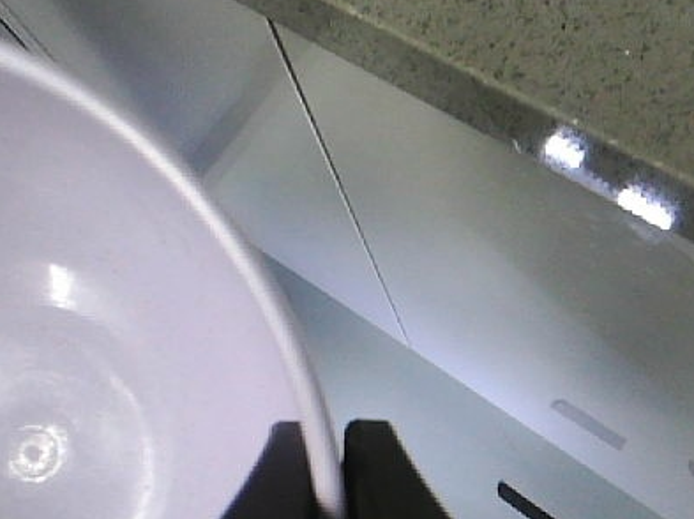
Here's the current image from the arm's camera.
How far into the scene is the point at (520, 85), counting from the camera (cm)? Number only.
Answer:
30.1
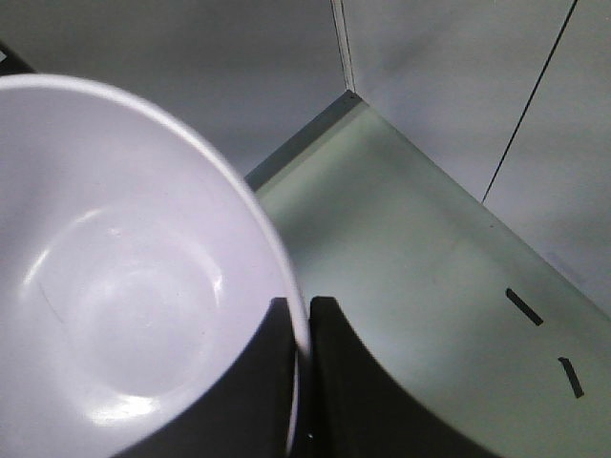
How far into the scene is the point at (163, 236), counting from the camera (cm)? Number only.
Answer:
15.0
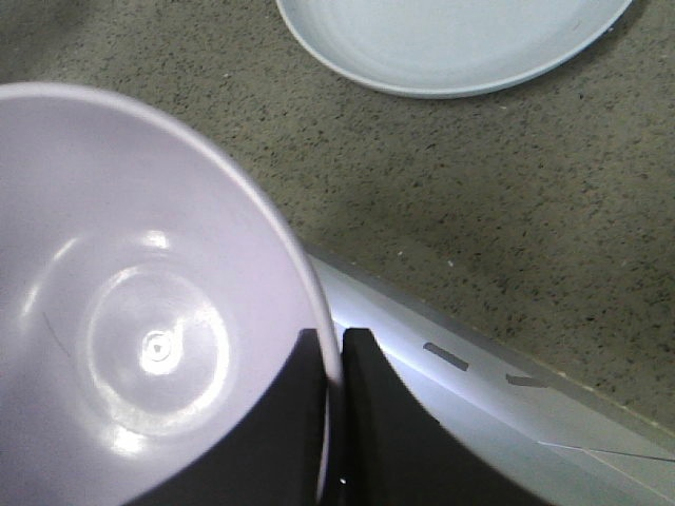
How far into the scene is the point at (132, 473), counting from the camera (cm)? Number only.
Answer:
14.9
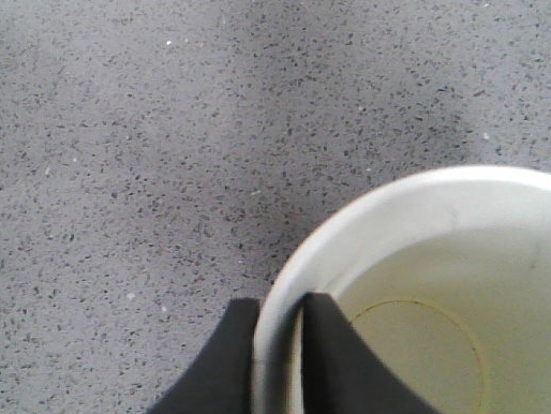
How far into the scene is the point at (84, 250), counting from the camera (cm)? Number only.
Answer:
26.0
